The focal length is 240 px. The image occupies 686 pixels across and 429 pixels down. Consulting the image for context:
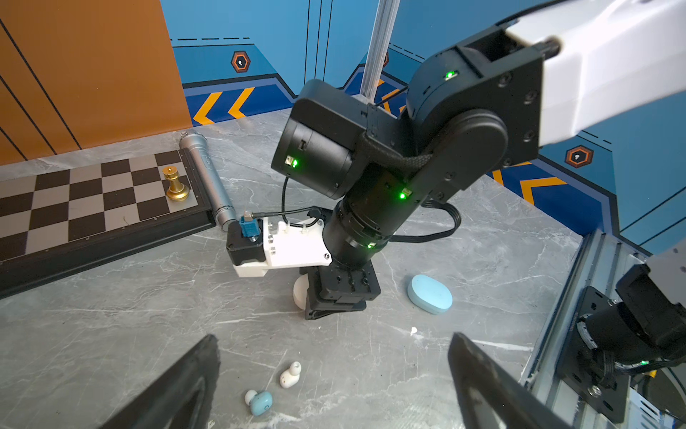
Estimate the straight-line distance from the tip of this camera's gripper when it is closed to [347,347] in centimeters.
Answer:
23.1

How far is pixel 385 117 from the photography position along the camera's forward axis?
0.612ft

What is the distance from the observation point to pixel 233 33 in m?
0.52

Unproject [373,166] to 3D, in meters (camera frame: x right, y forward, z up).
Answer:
(0.031, 0.191, 0.033)

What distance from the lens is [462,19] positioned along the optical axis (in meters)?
0.60

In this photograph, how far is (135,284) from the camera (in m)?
0.30

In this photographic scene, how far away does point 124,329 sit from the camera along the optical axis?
10.68 inches

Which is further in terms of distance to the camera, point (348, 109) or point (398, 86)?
point (398, 86)

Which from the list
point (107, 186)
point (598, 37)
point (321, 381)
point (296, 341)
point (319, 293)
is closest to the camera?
point (598, 37)

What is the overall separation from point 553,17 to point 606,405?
420mm

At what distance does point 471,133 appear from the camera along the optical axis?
12.9 centimetres

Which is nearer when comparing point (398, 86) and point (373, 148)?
point (373, 148)

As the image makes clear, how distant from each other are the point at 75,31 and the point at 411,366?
0.67 meters

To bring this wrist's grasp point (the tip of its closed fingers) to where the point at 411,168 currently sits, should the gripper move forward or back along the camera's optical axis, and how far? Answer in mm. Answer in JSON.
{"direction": "forward", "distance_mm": 64}

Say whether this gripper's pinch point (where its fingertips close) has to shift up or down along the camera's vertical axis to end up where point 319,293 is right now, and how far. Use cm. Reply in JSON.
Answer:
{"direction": "down", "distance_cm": 2.4}

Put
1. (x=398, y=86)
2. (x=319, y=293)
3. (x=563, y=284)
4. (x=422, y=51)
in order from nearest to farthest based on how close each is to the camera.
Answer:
1. (x=319, y=293)
2. (x=563, y=284)
3. (x=422, y=51)
4. (x=398, y=86)

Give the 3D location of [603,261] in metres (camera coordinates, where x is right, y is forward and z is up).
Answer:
(0.533, 0.474, -0.095)

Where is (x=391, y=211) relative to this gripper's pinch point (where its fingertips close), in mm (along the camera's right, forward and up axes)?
(46, 98, 50)

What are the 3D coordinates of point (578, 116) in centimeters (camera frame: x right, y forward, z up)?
(13.3, 13.1, 4.8)

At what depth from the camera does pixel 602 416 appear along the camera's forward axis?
29.5 cm

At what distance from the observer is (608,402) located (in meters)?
0.30

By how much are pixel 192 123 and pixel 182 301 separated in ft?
1.40

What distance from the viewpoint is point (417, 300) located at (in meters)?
0.34

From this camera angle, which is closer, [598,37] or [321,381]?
[598,37]

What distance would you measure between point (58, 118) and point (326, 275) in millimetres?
556

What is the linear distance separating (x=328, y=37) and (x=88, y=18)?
503 mm

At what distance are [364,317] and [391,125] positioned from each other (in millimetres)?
242
